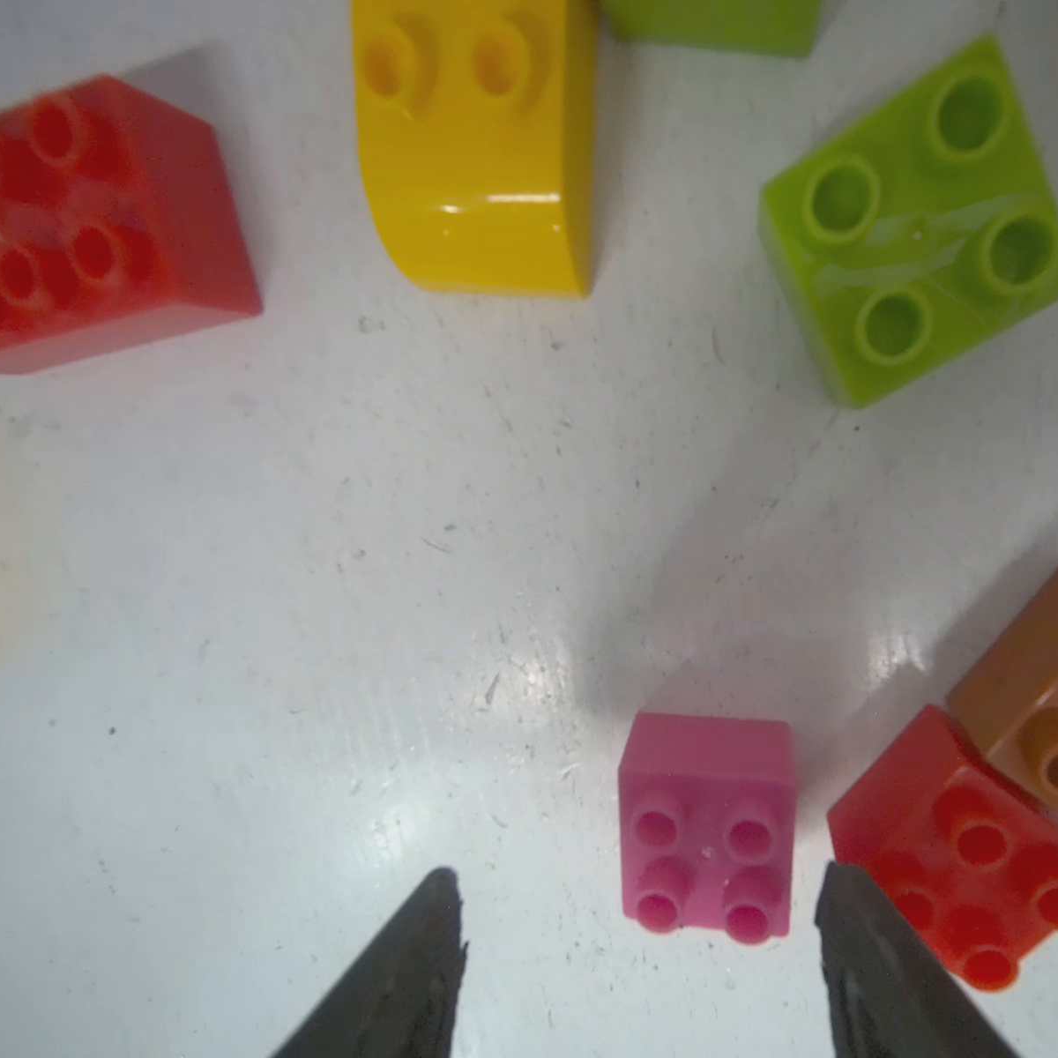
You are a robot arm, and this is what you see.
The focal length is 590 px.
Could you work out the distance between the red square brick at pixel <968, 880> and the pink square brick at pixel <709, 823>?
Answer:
0.043m
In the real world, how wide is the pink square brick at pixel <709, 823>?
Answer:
0.030m
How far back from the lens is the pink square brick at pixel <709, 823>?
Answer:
0.104m
